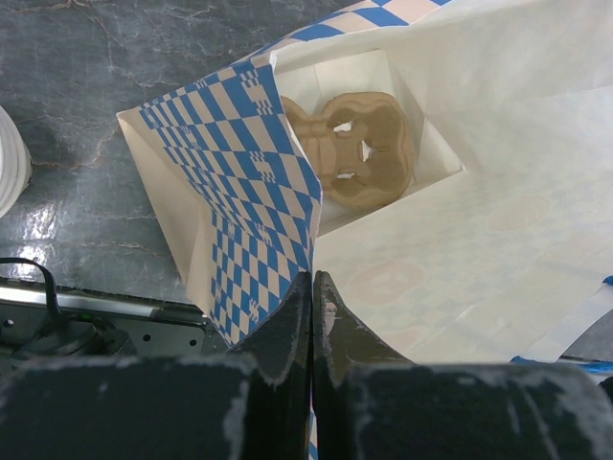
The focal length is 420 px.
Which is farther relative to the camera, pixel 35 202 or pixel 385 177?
pixel 385 177

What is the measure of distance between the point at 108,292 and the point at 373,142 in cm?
26.7

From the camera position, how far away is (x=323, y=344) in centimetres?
8.4

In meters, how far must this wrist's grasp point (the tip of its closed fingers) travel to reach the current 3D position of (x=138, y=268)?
0.257

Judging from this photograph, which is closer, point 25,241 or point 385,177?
point 25,241

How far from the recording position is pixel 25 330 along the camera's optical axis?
1.056ft

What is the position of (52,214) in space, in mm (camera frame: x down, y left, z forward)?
(-12, 200, 329)

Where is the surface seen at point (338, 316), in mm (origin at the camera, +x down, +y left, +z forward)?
(21, -8, 101)

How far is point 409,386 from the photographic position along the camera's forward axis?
32 millimetres

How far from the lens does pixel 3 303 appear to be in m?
0.318

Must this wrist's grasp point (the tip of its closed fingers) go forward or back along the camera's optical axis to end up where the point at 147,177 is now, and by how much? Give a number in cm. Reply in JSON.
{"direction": "forward", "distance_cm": 19.4}

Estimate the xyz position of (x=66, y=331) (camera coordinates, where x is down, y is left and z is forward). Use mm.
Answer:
(62, 147, 257)

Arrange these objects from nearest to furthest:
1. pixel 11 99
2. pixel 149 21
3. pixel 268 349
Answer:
1. pixel 268 349
2. pixel 11 99
3. pixel 149 21

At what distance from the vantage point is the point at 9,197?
219 mm

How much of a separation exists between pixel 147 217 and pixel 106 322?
0.306ft

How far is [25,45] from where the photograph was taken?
311mm

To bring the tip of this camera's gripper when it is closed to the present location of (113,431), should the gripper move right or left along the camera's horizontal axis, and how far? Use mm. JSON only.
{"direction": "left", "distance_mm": 16}

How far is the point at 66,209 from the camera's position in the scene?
333 mm

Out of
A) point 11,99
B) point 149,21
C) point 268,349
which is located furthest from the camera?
point 149,21

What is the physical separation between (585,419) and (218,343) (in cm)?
38.9

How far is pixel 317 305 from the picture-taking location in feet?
0.365

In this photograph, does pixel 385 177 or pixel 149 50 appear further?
pixel 385 177

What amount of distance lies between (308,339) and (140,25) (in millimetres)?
342

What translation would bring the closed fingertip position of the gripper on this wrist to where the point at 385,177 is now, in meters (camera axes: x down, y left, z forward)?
(-0.069, -0.073, 0.244)

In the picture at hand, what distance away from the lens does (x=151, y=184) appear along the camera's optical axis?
34.4 cm

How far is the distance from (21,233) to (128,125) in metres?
0.117

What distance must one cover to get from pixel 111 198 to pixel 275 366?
12.54 inches
